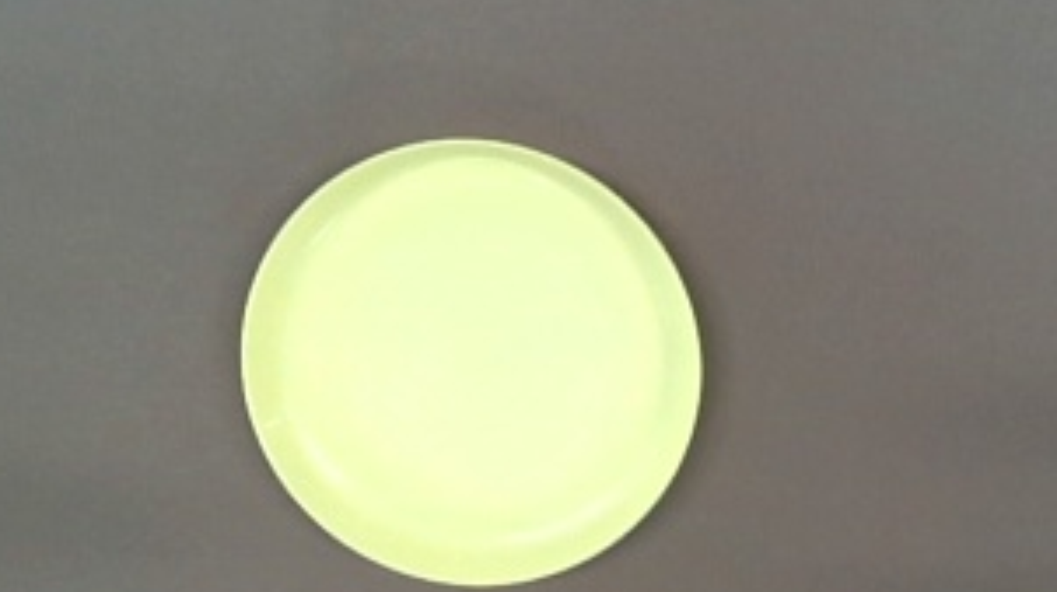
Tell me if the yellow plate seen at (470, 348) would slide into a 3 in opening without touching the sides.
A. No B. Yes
A
